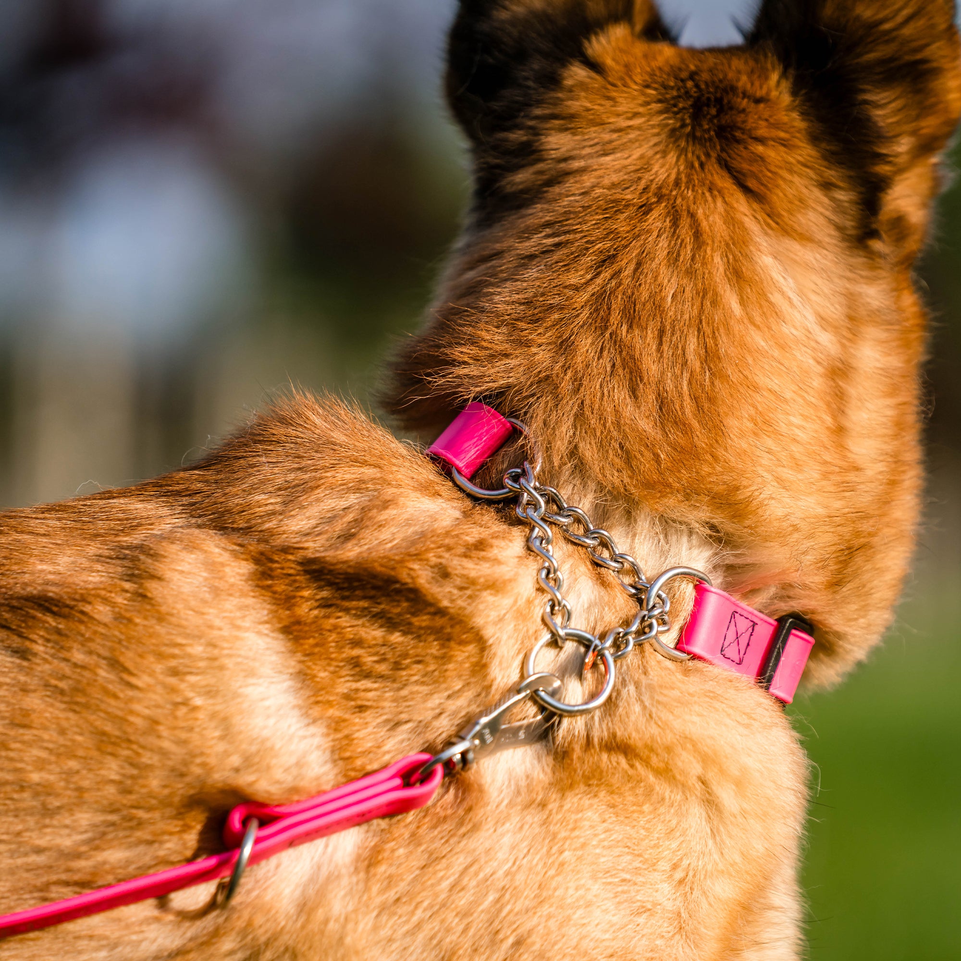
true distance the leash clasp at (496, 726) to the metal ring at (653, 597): 2.9 inches
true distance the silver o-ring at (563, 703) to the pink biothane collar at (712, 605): 2.8 inches
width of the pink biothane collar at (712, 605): 0.9 inches
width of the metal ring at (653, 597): 1.2 inches
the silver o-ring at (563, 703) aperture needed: 1.1 inches
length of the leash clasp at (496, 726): 2.1 inches
